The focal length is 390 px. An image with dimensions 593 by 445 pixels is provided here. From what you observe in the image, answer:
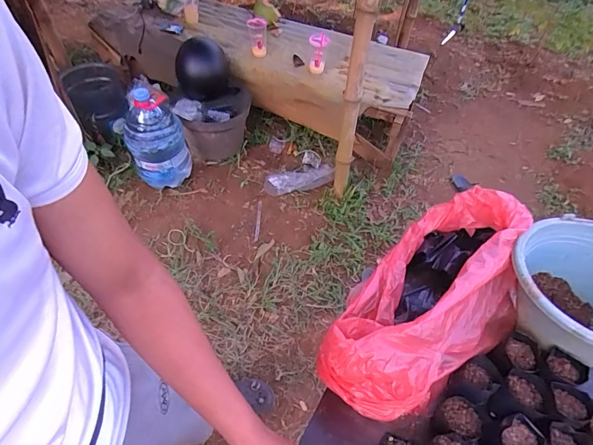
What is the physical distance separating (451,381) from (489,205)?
12.95 inches

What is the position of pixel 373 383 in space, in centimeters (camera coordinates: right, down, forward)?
(10.6, 22.2, 53.9)

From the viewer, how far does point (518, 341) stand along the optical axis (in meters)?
0.646

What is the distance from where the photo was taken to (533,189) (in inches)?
81.45

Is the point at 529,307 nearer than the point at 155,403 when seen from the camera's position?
No

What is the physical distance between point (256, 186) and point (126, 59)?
105.5 centimetres

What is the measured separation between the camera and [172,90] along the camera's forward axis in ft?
7.116

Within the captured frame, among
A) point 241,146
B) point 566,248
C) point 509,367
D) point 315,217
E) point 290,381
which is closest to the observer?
point 509,367

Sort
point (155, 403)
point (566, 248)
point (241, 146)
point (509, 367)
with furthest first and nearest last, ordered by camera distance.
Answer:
point (241, 146) > point (566, 248) > point (509, 367) > point (155, 403)

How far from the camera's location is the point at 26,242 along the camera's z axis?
24.8 cm

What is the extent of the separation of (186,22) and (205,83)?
22.55 inches

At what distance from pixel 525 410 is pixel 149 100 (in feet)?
5.163

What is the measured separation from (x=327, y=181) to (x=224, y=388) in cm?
149.0

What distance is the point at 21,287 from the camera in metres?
0.250

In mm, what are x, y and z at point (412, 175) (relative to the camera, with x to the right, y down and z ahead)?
(595, -241, 2009)

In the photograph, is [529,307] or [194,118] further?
[194,118]

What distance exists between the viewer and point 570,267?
729 millimetres

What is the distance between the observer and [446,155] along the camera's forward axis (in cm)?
214.0

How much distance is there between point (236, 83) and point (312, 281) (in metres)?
1.023

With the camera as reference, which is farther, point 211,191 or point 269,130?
point 269,130

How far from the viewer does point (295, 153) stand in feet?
6.702

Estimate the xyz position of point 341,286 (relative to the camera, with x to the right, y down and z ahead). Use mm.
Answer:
(182, 256, 1566)

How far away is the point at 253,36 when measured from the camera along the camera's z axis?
194.1cm
